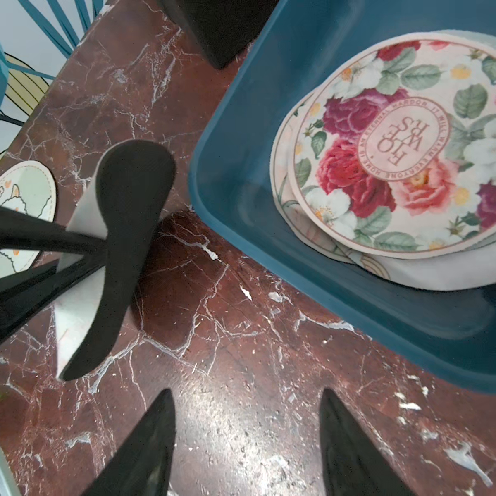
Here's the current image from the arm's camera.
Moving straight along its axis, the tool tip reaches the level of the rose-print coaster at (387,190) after 0.143 meters.
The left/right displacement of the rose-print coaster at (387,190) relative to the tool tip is 0.107 meters right.
